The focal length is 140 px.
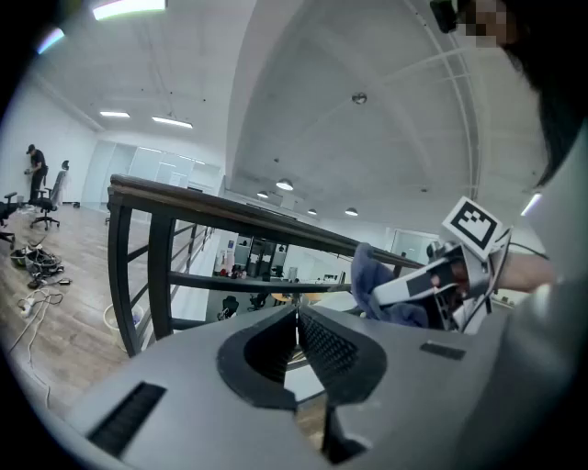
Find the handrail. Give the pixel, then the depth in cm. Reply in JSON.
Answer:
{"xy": [231, 208], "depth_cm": 36.4}

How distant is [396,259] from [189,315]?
5.922 feet

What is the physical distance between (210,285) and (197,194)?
0.942 ft

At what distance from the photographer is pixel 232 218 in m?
0.373

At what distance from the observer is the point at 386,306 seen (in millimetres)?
141

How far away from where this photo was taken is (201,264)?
200.6cm

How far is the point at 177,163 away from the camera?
359.0 centimetres

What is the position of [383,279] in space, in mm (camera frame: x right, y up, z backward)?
(110, -58, -155)

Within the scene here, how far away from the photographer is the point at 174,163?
3.524 metres

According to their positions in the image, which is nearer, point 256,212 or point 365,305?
point 365,305

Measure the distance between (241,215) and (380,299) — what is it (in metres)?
0.373

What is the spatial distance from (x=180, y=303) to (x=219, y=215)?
130.1 centimetres

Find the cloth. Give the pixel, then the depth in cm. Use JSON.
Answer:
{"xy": [372, 279], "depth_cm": 15.4}

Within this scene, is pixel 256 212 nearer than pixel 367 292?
No

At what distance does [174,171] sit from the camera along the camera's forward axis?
11.679 feet

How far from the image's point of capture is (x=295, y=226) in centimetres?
47.9

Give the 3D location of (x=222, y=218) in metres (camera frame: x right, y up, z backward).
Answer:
(-0.208, 0.043, -0.365)

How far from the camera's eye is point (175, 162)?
3527mm
